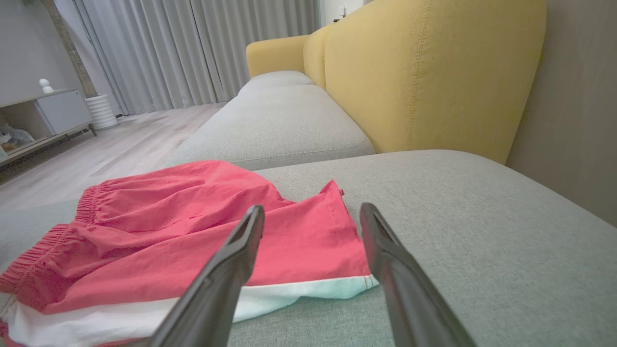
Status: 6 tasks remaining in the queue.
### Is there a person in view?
No, there is no person in view.

### Can you tell me which is farther away, the spot at pixel (x=466, y=124) or the spot at pixel (x=133, y=38)?
The spot at pixel (x=133, y=38)

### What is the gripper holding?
Nothing, it looks empty.

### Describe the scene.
A red garment with a white edge lies on a grey sofa with a yellow back. Behind it are a wooden floor, grey curtains and a low cabinet. Two dark gripper fingers reach in from the bottom of the view.

### Tell me which of the spot at pixel (x=555, y=325) and the point located at (x=424, y=76) sits nearer to the lens.
The spot at pixel (x=555, y=325)

### Let me know the depth of the spot at pixel (x=41, y=226).
About 0.311 meters

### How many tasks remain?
There are 6 tasks remaining.

